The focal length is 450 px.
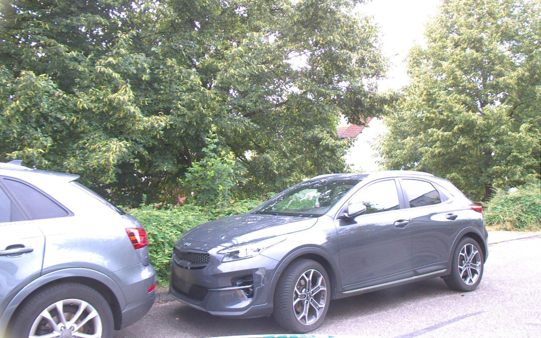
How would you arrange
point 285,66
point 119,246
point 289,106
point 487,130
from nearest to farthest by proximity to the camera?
point 119,246 → point 285,66 → point 289,106 → point 487,130

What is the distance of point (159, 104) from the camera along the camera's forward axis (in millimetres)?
8300

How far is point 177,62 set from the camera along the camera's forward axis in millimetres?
8876

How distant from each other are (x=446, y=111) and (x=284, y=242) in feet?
44.0

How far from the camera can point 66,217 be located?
10.8ft

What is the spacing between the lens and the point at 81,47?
8.34 m

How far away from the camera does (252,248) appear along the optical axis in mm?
4244

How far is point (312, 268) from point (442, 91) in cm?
1399

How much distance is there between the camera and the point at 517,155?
15.0m

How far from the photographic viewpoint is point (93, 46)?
876 cm

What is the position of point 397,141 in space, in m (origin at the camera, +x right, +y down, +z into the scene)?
(5.64, -1.08, 21.00)

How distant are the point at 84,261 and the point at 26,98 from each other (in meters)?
3.26

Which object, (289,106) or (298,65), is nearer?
(298,65)

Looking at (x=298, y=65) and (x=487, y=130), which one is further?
(x=487, y=130)

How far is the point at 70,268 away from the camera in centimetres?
323

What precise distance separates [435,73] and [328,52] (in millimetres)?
9666

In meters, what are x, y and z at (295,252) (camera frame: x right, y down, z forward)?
(0.19, 0.76, 4.21)

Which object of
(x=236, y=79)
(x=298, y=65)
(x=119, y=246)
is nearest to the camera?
(x=119, y=246)

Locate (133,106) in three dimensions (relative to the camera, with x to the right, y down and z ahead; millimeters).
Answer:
(-2127, -858, 6824)

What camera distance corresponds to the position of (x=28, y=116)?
19.3 ft

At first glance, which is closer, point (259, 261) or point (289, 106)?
point (259, 261)

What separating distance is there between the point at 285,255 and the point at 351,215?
825 mm

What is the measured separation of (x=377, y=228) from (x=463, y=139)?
39.7ft
